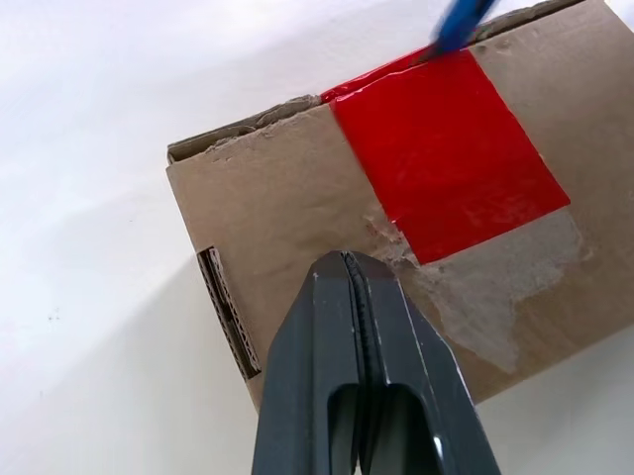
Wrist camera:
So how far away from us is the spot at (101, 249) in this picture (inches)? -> It's roughly 6.3 in from the lens.
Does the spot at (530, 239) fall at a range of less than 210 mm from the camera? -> yes
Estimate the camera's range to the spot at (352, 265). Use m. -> About 0.086 m.
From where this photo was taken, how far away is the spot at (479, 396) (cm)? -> Close to 9.3 cm.
